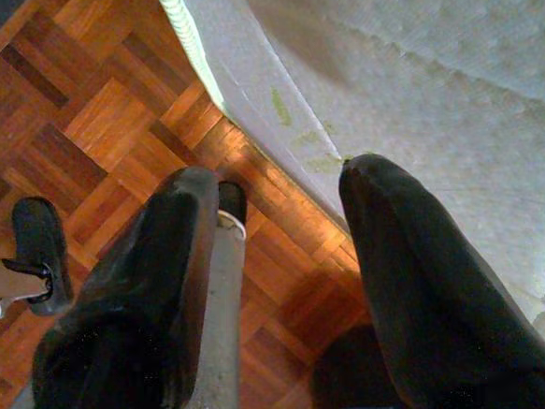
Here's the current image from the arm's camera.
Q: Nearer to camera: the green quilted mattress @ (428, 94), or the spot at pixel (268, 288)?
A: the green quilted mattress @ (428, 94)
Q: depth from camera for the spot at pixel (508, 145)
A: 0.101 m
Q: From this vantage point, how far off is the spot at pixel (6, 26)?
A: 0.630 m
